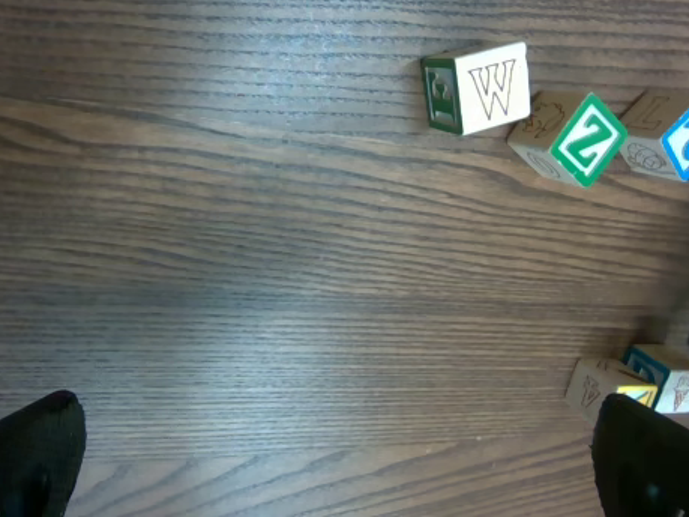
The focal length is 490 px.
hand lateral shift for the pale block @ x=679, y=374	194 millimeters right
delta to the green-faced block @ x=568, y=140 (gripper frame)	99 millimeters right; 23 millimeters up; 131 millimeters forward
the pale block @ x=679, y=374 offset from fingertips along pointing direction	140 millimeters
